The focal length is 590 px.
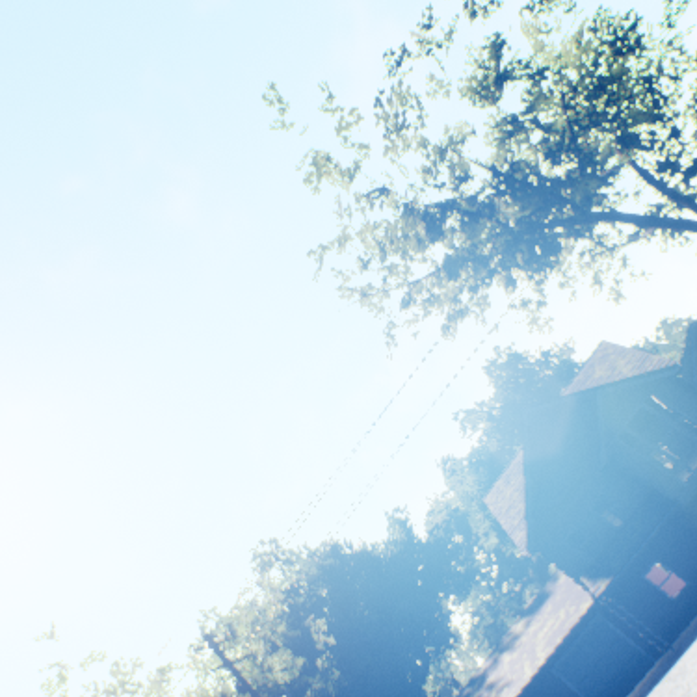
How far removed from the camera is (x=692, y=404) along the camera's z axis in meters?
24.2

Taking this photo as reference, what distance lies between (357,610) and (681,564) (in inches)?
1480

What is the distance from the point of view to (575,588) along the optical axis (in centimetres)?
2646

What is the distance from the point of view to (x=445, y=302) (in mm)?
23554

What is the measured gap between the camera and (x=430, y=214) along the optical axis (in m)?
21.8

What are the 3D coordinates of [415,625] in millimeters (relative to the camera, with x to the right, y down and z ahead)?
(6730, 27243, 54796)

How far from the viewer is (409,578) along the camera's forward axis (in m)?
55.9

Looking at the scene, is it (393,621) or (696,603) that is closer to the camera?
(696,603)

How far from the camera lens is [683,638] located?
863 inches

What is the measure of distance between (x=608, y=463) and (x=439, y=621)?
42811mm

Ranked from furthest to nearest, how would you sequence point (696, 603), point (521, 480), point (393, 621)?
1. point (393, 621)
2. point (521, 480)
3. point (696, 603)

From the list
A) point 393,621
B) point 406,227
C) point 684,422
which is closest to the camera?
point 406,227

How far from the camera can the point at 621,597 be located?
80.3ft

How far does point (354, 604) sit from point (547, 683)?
32.3 m

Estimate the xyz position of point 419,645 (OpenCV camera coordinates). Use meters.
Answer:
(7.02, 28.95, 53.96)

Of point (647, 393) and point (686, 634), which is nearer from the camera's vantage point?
point (686, 634)

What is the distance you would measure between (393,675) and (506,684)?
93.8 feet

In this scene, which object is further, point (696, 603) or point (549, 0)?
point (696, 603)

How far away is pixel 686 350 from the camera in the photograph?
56.9m

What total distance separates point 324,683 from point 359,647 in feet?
83.0

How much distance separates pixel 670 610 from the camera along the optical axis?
23465 mm

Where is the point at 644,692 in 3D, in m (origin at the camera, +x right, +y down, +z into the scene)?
(11.68, 13.50, 21.00)

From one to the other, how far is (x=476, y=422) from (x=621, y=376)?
42624mm
